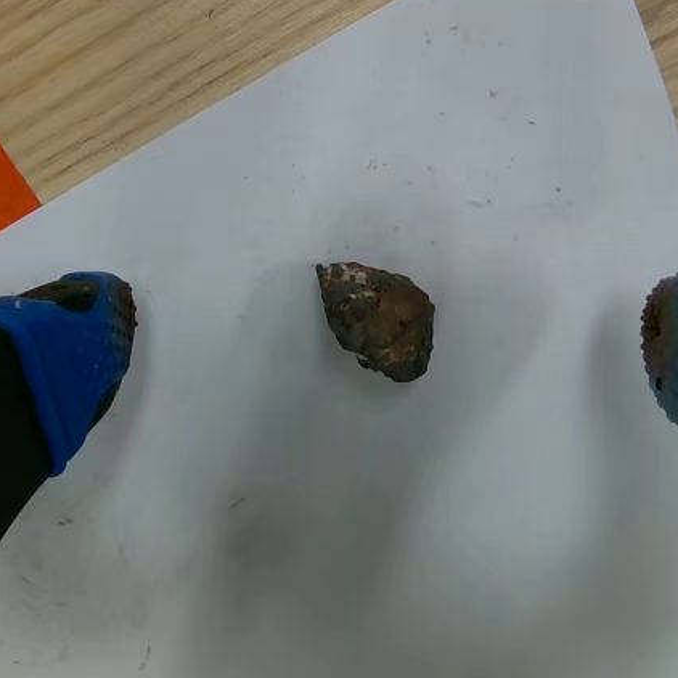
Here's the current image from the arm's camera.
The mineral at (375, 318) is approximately 20 mm in width.
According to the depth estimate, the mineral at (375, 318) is 108 mm from the camera.
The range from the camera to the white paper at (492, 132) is 125 mm.
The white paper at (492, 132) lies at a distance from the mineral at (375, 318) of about 47 mm.
